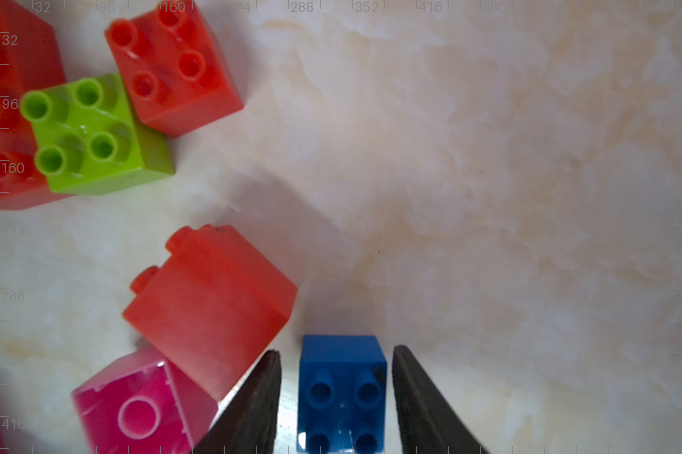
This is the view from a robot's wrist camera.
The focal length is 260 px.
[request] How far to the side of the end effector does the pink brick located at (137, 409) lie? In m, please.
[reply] 0.070 metres to the left
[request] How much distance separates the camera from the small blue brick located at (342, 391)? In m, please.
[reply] 0.089 metres
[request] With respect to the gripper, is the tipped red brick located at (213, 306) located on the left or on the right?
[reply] left
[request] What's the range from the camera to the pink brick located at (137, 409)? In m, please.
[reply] 0.090 metres
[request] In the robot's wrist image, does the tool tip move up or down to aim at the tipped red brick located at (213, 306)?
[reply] up
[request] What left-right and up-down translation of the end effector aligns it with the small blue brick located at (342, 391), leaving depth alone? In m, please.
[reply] 0.002 metres to the right, 0.002 metres down
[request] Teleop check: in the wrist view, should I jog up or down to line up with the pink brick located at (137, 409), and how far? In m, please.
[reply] 0.009 metres down
